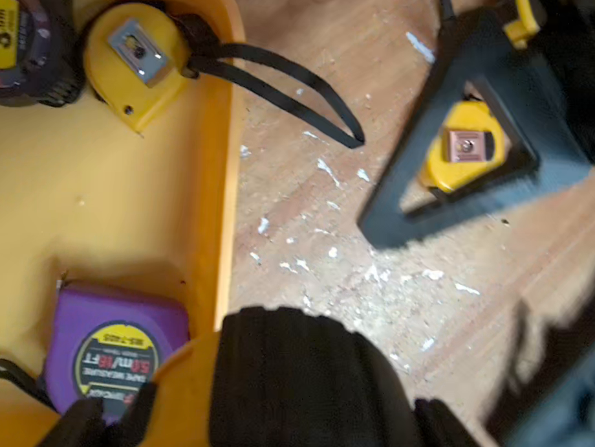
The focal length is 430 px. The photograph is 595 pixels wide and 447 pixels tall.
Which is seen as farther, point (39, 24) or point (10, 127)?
point (10, 127)

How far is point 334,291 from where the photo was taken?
0.296 metres

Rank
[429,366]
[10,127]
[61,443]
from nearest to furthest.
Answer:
[61,443] < [10,127] < [429,366]

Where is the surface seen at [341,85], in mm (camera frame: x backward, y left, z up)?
(-284, -27, 86)

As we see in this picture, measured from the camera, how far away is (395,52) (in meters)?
0.293

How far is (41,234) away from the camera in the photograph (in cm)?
23.8

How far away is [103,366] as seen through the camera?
8.81 inches

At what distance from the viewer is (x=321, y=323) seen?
94 mm

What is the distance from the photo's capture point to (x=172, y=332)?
0.766ft

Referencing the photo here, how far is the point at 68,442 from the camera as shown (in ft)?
0.260

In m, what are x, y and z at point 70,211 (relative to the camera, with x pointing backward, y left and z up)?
(-0.241, 0.133, 0.007)

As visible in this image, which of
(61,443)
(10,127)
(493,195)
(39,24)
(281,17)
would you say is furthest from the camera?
(281,17)

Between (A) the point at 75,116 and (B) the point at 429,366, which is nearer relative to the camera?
(A) the point at 75,116

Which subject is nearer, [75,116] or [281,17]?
[75,116]

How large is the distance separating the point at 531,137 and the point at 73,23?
225 millimetres

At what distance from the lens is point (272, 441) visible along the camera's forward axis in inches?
2.74

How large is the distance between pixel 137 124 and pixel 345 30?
148 mm

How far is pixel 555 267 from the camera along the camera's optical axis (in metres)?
0.346

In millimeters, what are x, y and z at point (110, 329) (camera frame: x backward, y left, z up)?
(-224, 98, -51)

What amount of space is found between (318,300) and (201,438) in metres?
0.225

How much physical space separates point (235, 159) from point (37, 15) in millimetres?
120

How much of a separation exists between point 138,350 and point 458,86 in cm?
19.1

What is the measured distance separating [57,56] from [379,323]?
248 millimetres
